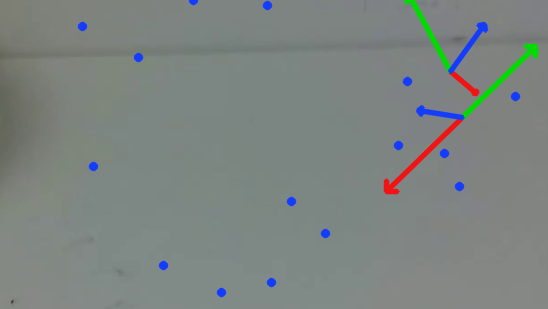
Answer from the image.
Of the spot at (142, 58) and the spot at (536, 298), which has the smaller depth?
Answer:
The spot at (536, 298)
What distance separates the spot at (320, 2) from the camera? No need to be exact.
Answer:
Around 0.58 m
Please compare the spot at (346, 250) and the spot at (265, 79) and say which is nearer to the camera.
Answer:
The spot at (346, 250)
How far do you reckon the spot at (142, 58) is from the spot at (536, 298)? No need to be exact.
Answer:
Around 0.32 m
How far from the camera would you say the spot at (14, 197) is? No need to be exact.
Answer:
Around 0.44 m
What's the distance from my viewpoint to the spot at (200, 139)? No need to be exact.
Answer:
Around 0.49 m
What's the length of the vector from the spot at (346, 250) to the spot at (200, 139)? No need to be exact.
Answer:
Around 0.13 m
